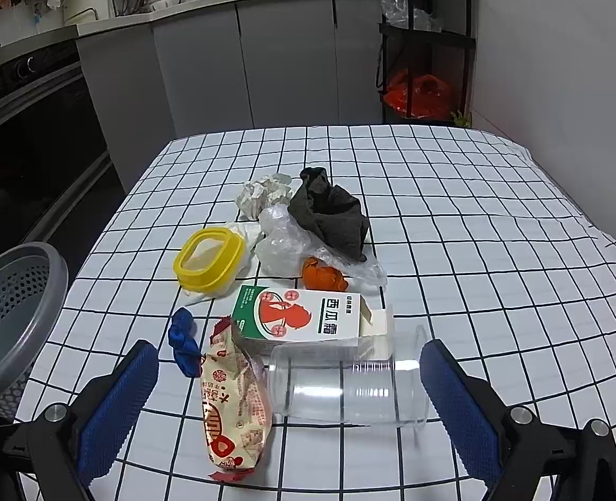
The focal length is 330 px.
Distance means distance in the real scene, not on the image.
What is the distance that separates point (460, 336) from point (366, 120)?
117.4cm

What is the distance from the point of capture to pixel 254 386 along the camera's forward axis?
0.208 metres

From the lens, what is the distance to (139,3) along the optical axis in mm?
1122

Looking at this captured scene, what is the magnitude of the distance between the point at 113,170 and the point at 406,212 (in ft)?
2.861

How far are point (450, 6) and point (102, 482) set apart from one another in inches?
49.73

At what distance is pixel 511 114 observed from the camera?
62.4 cm

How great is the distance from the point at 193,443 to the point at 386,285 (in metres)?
0.210

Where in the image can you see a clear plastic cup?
[351,387]

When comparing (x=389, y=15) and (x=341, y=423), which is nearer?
(x=341, y=423)

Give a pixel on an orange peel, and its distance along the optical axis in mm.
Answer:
[325,276], 276 mm

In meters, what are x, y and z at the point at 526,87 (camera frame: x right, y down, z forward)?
(0.488, -0.360, 0.529)

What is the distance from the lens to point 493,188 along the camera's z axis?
412mm

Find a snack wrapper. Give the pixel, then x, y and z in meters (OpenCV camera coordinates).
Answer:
(235, 413), at (-0.047, 0.107, 0.190)

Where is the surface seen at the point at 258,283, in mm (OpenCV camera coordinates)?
(-46, 31, 302)

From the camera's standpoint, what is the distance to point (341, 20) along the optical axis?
974 mm

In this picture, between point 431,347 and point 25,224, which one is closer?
point 431,347

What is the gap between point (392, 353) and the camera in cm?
23.9

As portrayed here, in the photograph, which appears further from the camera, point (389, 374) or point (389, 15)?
point (389, 15)

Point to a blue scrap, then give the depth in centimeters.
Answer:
(185, 342), 22.9 centimeters

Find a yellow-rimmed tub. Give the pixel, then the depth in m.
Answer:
(208, 263), 0.298 m

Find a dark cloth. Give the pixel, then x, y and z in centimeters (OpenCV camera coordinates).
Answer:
(333, 218), at (2.3, -2.9, 29.3)

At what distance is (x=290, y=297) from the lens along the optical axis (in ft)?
0.832

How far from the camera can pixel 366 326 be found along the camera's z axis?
9.48 inches
